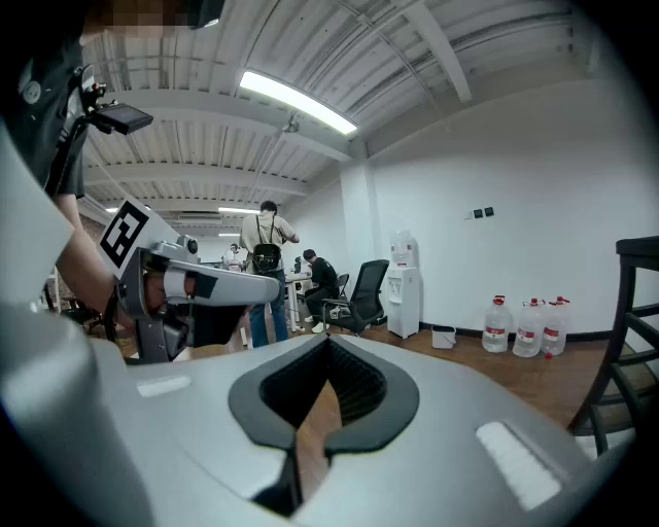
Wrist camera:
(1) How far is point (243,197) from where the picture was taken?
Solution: 11.7 feet
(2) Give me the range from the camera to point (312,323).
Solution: 7.4 feet
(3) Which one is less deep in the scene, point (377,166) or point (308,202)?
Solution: point (377,166)
